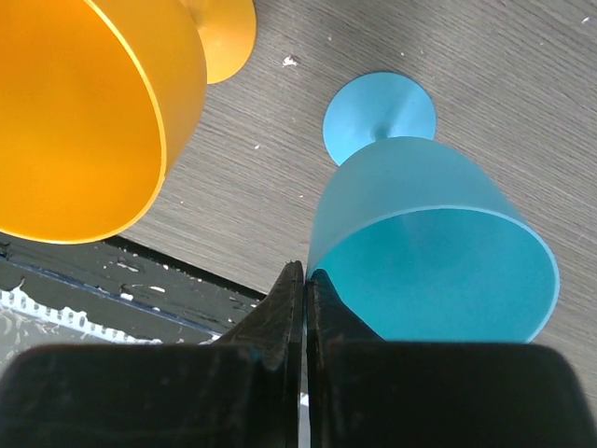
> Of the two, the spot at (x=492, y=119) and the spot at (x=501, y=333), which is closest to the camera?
The spot at (x=501, y=333)
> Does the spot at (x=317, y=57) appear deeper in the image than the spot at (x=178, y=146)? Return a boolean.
True
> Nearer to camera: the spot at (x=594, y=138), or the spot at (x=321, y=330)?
The spot at (x=321, y=330)
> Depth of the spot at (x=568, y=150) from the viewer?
0.267 metres
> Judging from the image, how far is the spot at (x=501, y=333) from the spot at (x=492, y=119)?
0.171 metres
